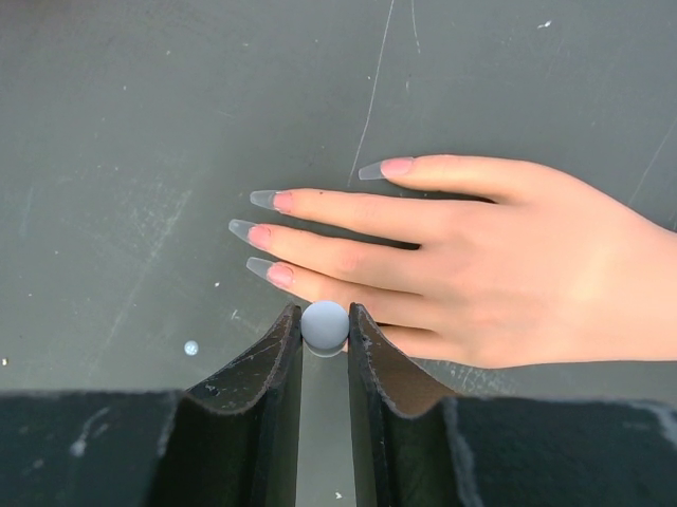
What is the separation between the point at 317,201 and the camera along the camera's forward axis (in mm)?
182

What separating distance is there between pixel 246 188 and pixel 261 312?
0.06 metres

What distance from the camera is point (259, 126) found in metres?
0.20

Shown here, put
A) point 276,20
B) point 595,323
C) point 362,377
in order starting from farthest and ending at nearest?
point 276,20 > point 595,323 > point 362,377

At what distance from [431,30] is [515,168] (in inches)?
3.33

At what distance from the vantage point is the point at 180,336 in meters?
0.20

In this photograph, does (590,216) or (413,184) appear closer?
(590,216)

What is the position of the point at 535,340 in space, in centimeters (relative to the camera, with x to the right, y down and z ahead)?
(7.6, 3.2, 15.8)

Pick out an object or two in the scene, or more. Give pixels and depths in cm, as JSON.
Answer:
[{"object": "nails", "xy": [245, 230], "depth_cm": 19.5}, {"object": "small round pale grey knob", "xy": [325, 324], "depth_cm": 12.7}]

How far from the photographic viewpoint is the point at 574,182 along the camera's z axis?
0.16m

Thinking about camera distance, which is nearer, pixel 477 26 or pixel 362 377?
pixel 362 377

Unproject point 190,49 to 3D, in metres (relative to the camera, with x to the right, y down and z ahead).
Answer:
(-0.073, -0.103, 0.204)

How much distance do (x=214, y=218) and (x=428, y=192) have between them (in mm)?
102

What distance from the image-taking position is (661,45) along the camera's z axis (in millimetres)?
192

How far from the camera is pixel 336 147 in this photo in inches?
7.75

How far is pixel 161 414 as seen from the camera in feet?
0.11

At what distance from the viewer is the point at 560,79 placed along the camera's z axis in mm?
193

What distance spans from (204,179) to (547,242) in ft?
0.50
